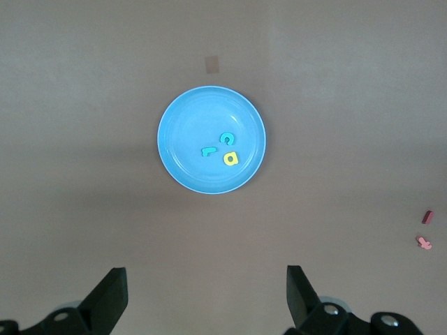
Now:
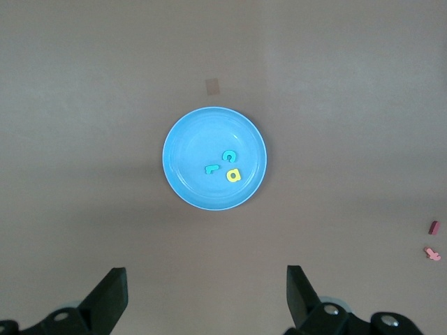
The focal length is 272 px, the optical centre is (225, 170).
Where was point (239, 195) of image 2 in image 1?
[235, 179]
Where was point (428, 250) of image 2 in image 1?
[420, 239]
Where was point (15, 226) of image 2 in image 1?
[0, 205]
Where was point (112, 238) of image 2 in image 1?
[103, 219]
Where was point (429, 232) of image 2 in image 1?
[423, 222]
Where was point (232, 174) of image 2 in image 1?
[230, 158]
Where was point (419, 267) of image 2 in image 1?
[410, 255]
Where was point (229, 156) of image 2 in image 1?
[227, 139]
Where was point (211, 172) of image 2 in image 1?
[208, 154]
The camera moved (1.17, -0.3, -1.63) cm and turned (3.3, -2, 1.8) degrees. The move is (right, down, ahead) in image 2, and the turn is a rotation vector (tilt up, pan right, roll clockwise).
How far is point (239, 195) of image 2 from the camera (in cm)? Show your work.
Match in image 1: (235, 179)
Lens distortion: small
Without the rotation = (235, 179) rotated by (-3.3, 2, -1.8) degrees = (245, 194)
Shift in x = 245 - 239 = 6 px, too small to triangulate
Estimated depth ~ 53.0 cm
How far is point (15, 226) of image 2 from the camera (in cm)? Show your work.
Match in image 1: (0, 205)
Lens distortion: small
Without the rotation = (0, 205) rotated by (-3.3, 2, -1.8) degrees = (15, 227)
Shift in y = 227 - 226 = 1 px, too small to triangulate
Estimated depth ~ 58.0 cm
